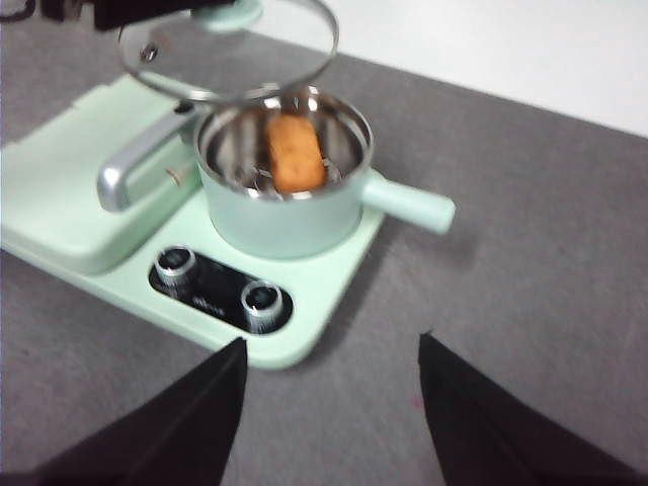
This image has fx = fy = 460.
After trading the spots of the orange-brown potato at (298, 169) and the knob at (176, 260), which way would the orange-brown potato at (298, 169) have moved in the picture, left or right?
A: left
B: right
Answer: A
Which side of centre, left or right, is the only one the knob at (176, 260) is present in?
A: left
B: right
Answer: A
